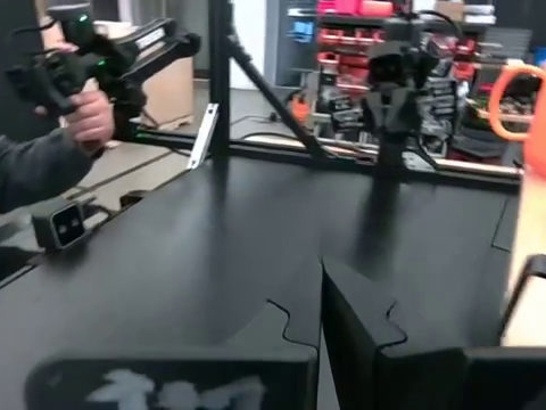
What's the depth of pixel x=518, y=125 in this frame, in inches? 71.6 inches
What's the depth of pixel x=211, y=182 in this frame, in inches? 25.1 inches
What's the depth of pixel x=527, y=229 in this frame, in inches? 7.4 inches
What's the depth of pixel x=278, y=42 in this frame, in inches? 172.1 inches
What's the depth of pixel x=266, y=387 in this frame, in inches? 1.4 inches
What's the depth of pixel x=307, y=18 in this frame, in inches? 165.3 inches
